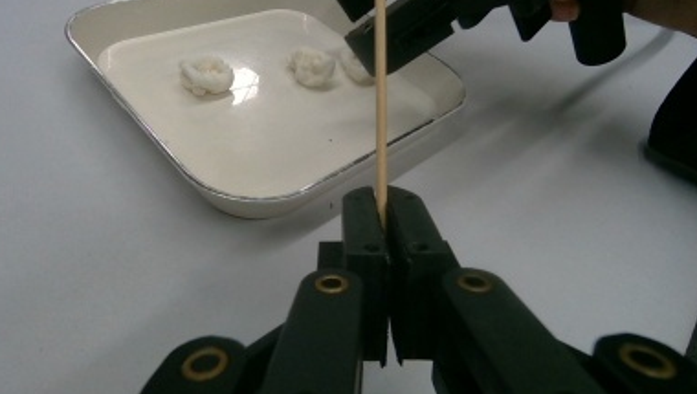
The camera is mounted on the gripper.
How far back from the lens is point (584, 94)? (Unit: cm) Roughly 26.4 cm.
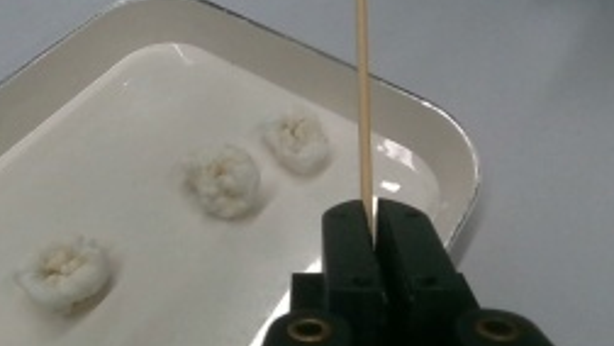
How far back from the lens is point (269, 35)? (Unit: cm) Roughly 19.1 cm.
